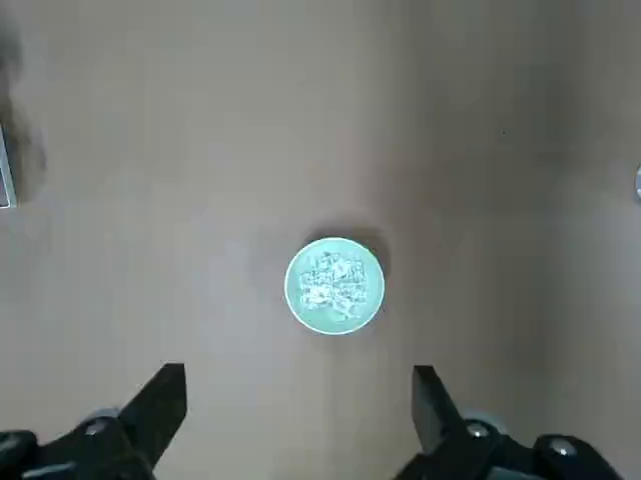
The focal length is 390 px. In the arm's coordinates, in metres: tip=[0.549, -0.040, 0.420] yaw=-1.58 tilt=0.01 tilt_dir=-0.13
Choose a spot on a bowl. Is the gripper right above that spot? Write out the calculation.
Bowl: at (334, 284)
Where the gripper would land: (320, 249)
Error right in the picture ≈ 0.018 m
Error up in the picture ≈ -0.052 m
Picture right, in the arm's axes = (cos(yaw), sin(yaw)) = (cos(-1.58), sin(-1.58)) = (-0.009, -1.000)
Picture up, in the arm's axes = (-sin(yaw), cos(yaw)) = (1.000, -0.009)
Move = error right × picture right + error up × picture up = 0.018 × (-0.009, -1.000) + (-0.052) × (1.000, -0.009) = (-0.052, -0.018) m
New position = tip + move = (0.549, -0.040) + (-0.052, -0.018) = (0.497, -0.058) m
Length of the move = √((-0.052)² + (-0.018)²) = 0.055 m
Lined up (within 0.02 m)? 0.055 ≥ 0.02, so no
